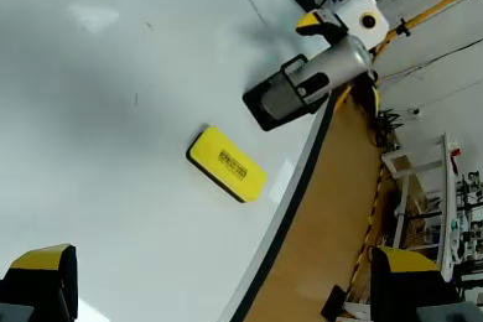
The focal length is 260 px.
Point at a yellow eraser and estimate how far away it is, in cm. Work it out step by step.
Pixel: (213, 154)
Endpoints: (197, 138), (259, 195)
Apparent size = sqrt((259 - 197)^2 + (195 - 138)^2) = 84 px
Real size: about 11.3 cm
Depth = focal length * real size / apparent size = 260 * 11.3 / 84 = 35.0 cm
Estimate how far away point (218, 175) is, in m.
0.325
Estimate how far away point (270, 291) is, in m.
1.198
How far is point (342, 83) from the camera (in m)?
0.304
